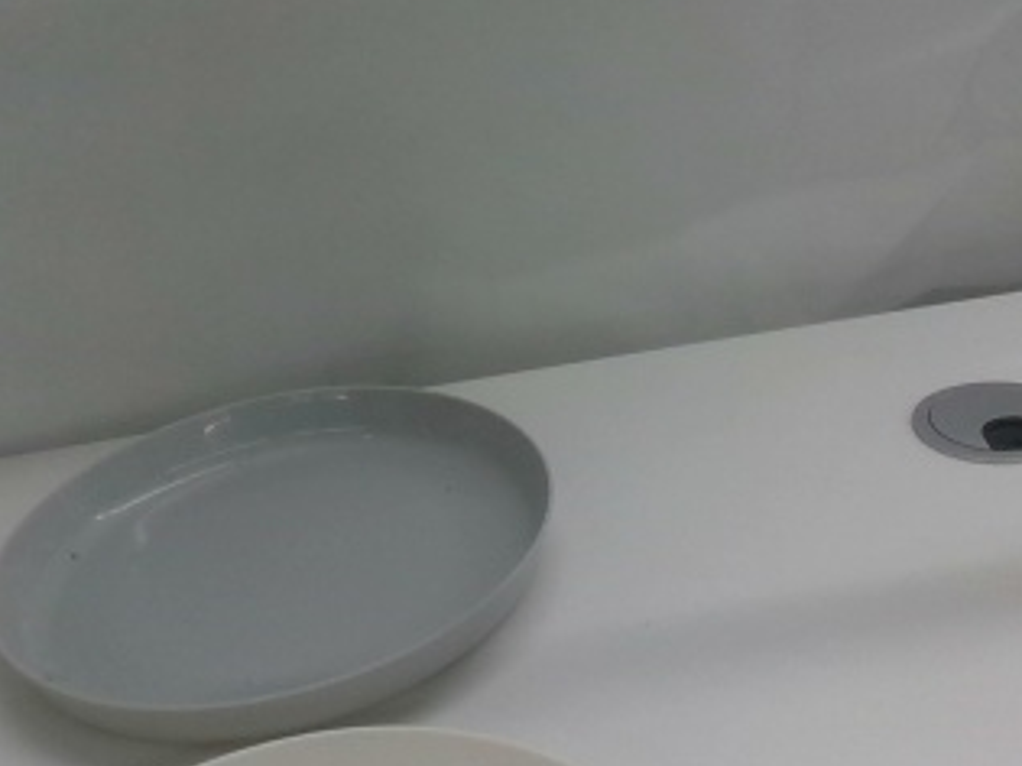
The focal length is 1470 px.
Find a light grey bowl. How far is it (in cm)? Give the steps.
Position in the image: (280, 559)
Endpoints: (1, 648), (547, 480)
Size in the image = sqrt((547 - 1)**2 + (648 - 480)**2) = 571 px
True size ~ 18.4 cm
Distance = focal length * true size / size in the image = 1470 * 18.4 / 571 = 47.4 cm
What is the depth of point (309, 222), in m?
0.599
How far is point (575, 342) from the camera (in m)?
0.638
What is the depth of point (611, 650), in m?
0.429
